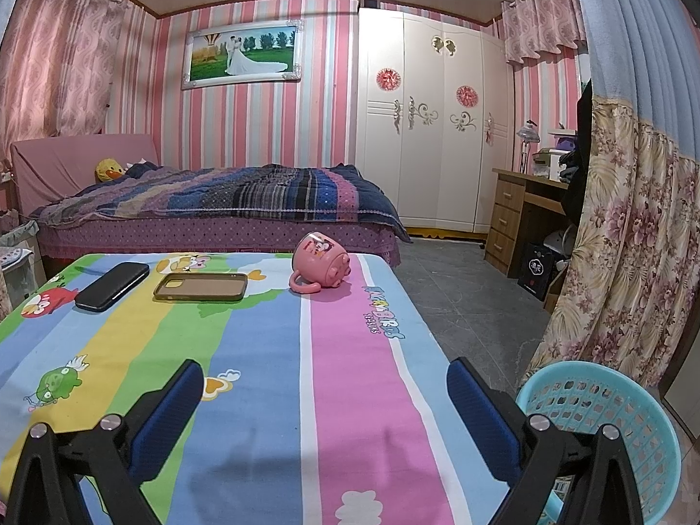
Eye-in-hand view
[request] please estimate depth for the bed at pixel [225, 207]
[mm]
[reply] about 1207 mm
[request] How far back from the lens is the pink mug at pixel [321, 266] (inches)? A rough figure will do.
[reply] about 18 in
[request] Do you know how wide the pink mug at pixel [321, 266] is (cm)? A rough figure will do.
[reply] about 9 cm
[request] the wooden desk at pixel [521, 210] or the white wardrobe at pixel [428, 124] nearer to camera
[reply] the wooden desk
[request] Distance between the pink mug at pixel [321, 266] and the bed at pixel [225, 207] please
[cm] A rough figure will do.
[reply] about 90 cm
